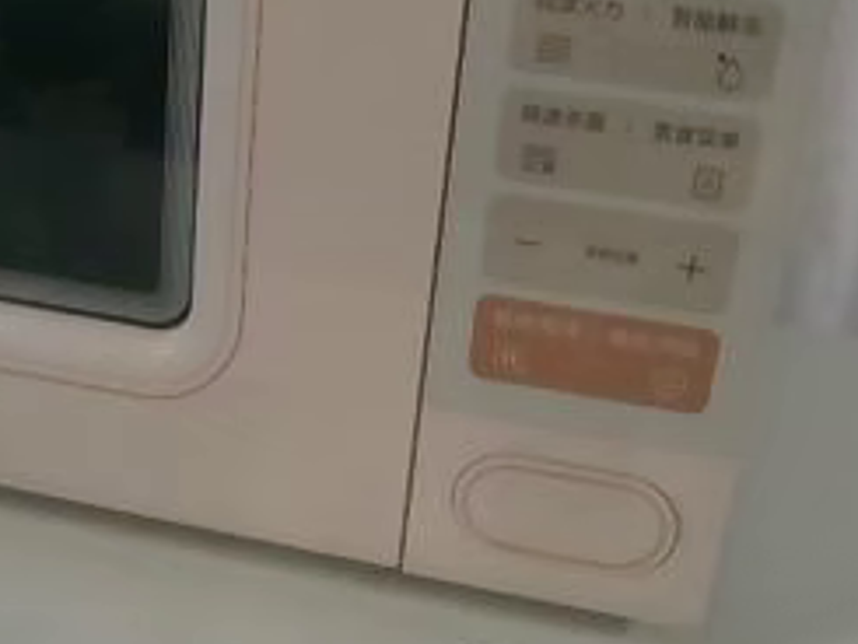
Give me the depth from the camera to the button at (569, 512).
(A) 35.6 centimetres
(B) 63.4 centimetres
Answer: (A) 35.6 centimetres
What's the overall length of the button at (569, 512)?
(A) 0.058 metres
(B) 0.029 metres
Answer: (A) 0.058 metres
